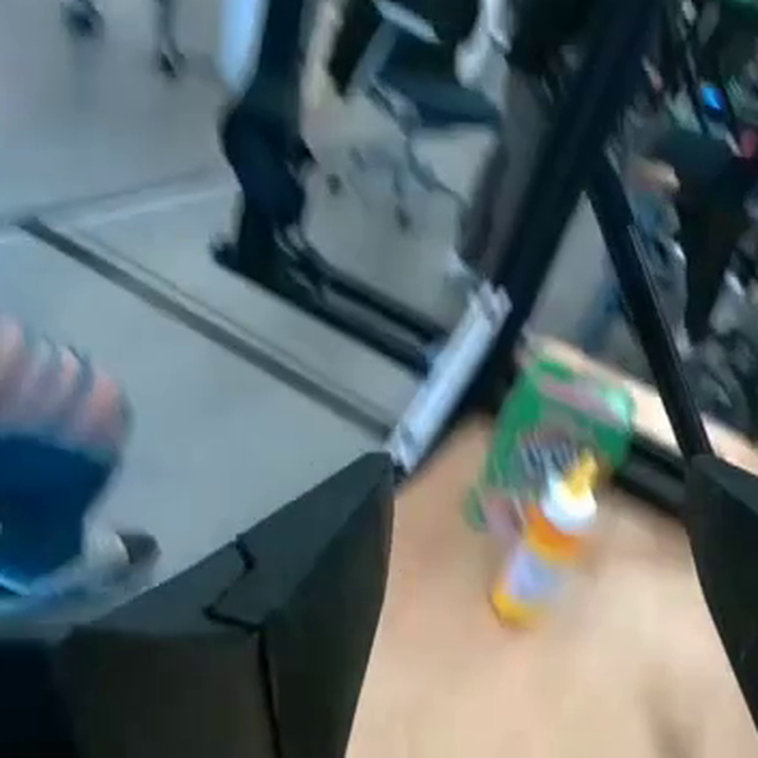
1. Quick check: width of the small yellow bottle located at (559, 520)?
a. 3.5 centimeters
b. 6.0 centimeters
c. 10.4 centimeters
a. 3.5 centimeters
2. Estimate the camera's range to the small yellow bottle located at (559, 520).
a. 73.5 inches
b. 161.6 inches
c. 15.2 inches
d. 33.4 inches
c. 15.2 inches
